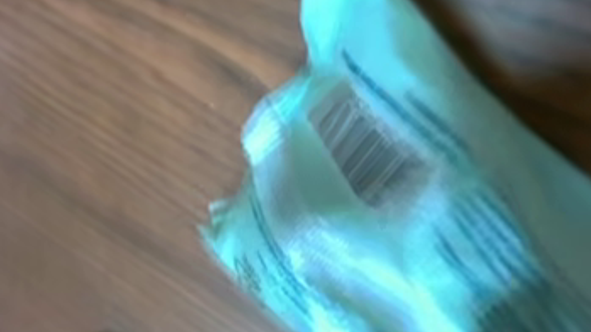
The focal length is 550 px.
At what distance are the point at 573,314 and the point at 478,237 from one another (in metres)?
0.02

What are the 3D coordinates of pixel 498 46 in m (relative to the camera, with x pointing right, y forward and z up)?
(0.040, 0.108, 0.024)

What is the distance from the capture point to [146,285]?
0.614ft

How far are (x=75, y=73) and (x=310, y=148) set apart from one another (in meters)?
0.10

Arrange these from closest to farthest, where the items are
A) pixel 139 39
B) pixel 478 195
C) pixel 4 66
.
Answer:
pixel 478 195 → pixel 139 39 → pixel 4 66

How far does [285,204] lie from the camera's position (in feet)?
0.35

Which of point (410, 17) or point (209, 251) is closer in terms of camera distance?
point (410, 17)

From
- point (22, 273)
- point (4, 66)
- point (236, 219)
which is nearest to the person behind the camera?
point (236, 219)

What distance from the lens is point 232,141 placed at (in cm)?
14.7

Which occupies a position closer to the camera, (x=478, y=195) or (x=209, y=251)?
(x=478, y=195)

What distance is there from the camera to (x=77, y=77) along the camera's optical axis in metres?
0.17

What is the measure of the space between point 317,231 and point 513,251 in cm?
3.4

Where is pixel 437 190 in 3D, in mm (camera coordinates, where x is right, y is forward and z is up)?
(24, 92, -4)

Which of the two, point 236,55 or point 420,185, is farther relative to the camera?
point 236,55

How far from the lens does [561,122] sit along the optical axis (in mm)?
108

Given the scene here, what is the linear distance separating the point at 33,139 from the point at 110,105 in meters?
0.04

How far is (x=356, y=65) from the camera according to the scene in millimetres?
95

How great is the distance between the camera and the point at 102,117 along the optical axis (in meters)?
0.17

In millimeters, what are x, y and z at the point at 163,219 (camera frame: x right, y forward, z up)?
(-41, 171, -17)

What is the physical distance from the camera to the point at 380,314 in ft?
0.33

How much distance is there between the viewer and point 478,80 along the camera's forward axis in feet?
0.37

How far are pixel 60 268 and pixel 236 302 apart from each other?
0.266ft
